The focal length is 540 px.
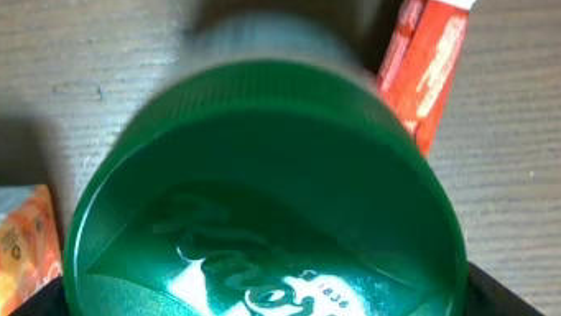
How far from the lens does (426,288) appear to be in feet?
0.270

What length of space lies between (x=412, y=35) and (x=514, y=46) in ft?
0.141

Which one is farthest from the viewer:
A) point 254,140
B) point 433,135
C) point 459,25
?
point 433,135

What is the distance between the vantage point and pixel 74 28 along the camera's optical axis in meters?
0.176

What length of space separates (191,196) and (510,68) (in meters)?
0.141

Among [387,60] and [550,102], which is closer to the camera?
[387,60]

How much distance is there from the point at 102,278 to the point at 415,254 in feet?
0.154

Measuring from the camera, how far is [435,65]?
0.162 meters

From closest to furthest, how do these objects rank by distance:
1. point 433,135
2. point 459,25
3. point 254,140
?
1. point 254,140
2. point 459,25
3. point 433,135

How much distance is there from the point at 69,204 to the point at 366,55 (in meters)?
0.123

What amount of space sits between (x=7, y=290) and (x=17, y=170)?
50 mm

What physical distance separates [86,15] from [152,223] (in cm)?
12.0

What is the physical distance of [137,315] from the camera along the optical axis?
0.269 ft

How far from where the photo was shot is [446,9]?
15.5cm

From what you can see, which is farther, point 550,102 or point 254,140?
point 550,102

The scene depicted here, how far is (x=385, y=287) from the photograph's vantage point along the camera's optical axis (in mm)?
82

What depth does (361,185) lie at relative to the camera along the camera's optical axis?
0.258 feet

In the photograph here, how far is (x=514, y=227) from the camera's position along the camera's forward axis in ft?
0.666

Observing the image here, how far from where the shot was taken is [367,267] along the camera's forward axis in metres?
0.081

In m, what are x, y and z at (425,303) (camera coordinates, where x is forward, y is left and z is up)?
(0.083, -0.022, -0.022)

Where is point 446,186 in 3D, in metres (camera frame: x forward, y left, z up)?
(0.197, -0.060, -0.010)

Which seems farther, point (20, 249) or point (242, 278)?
point (20, 249)

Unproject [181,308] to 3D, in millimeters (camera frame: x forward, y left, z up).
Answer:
(82, 15, -23)
